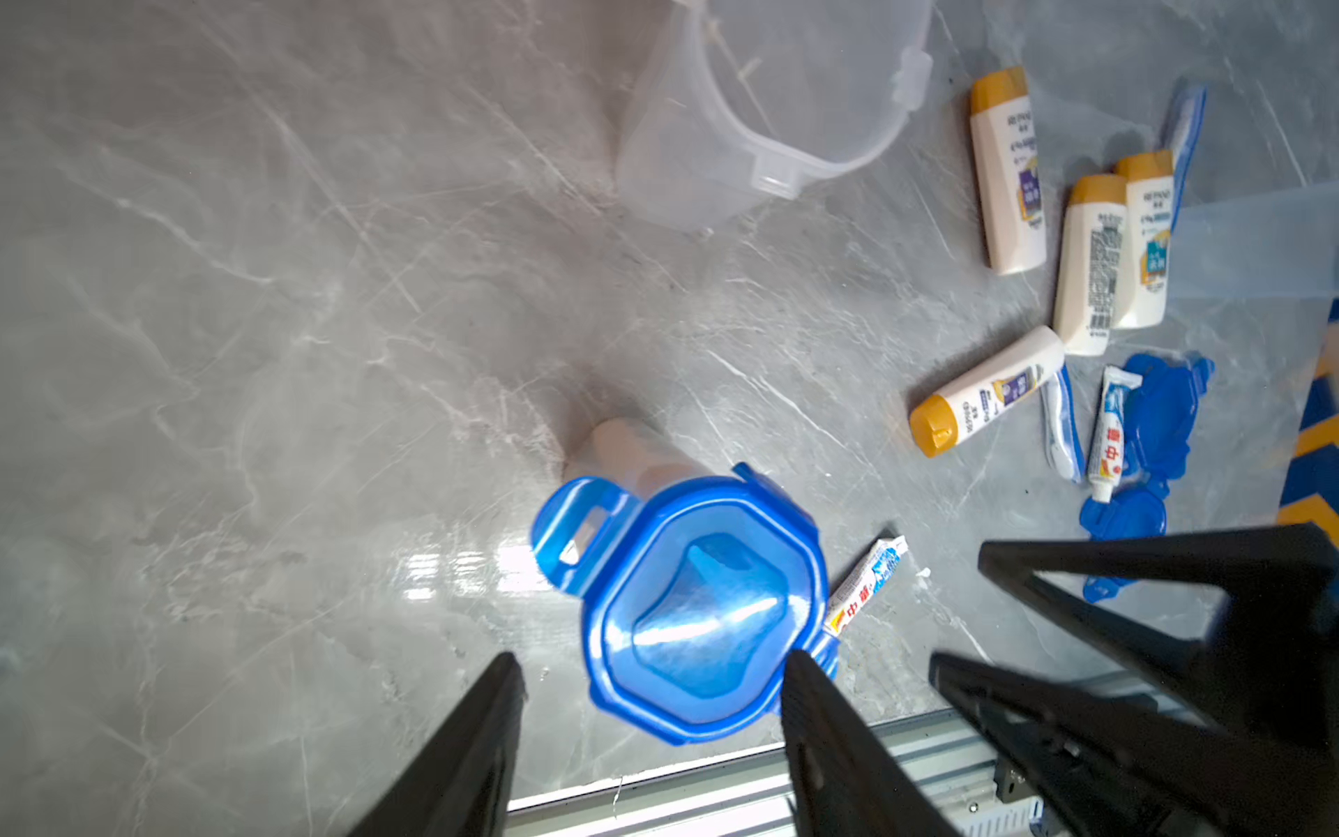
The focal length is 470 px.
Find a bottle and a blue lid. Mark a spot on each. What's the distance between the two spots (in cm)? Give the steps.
Bottle: pixel (1001, 106), depth ≈ 29.6 cm
Blue lid: pixel (699, 577), depth ≈ 14.7 cm
Difference in the image plane ≈ 30.8 cm
Depth difference = 29.6 − 14.7 = 14.9 cm
Straight-line distance = √(difference in the image plane² + depth difference²) = √(30.8² + 14.9²) = 34.2 cm
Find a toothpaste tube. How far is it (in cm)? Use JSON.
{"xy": [1118, 381], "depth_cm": 38.8}
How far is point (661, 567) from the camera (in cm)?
14.3
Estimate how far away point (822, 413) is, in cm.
32.3
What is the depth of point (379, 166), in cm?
23.0
